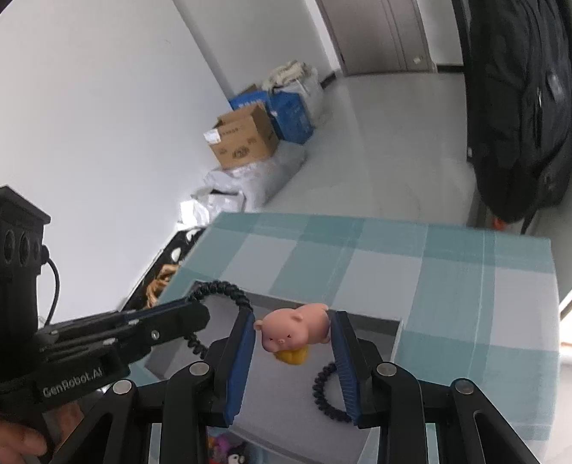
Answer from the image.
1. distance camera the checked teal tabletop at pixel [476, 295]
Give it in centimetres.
17.4 cm
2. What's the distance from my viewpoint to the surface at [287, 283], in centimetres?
26.5 cm
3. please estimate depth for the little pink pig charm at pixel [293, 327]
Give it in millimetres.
105 mm
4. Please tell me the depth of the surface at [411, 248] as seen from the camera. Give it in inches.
9.3 in
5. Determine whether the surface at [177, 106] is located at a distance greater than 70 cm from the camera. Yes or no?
yes
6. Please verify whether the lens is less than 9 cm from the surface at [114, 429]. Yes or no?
yes
